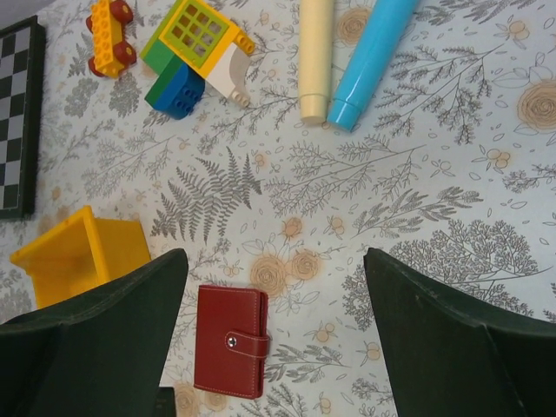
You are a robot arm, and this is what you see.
Vertical direction in the photo, the cream cylinder to the yellow bin at (101, 260): down.
The side of the image the cream cylinder must move toward to reach the yellow bin at (101, 260) is the left.
